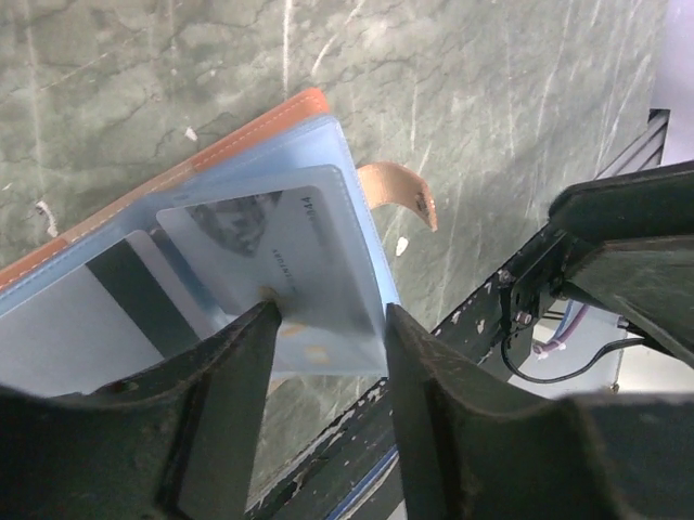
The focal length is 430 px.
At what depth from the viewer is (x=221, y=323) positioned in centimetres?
15.4

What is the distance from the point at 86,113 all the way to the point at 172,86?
0.026 metres

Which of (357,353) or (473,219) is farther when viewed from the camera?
(473,219)

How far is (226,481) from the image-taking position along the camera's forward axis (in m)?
0.092

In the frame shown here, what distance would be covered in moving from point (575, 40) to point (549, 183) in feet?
0.338

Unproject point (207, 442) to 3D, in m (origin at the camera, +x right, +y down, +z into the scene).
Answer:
(-0.026, 0.034, 0.080)

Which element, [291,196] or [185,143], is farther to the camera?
[185,143]

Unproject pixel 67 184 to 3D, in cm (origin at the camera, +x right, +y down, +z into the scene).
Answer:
(-7.8, -2.2, 11.8)

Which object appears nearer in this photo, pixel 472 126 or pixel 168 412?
pixel 168 412

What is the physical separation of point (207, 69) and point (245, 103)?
1.6 centimetres

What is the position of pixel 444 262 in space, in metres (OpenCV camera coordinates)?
(0.060, 0.000, 0.261)

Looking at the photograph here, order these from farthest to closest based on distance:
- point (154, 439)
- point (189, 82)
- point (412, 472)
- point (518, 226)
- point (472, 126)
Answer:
point (518, 226)
point (472, 126)
point (189, 82)
point (412, 472)
point (154, 439)

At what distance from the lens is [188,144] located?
0.451 ft

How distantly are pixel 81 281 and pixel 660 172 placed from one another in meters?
0.177

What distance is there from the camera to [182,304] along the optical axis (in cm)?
14.2

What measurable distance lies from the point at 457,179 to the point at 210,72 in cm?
15.6

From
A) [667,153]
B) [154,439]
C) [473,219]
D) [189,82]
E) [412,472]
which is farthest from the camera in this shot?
[667,153]

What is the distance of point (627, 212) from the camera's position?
0.445 feet

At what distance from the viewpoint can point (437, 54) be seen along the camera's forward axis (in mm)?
207

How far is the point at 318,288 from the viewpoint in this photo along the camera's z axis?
0.133 meters

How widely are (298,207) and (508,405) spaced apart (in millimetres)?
73

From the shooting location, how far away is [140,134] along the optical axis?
0.127 meters

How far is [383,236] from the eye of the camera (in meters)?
0.215
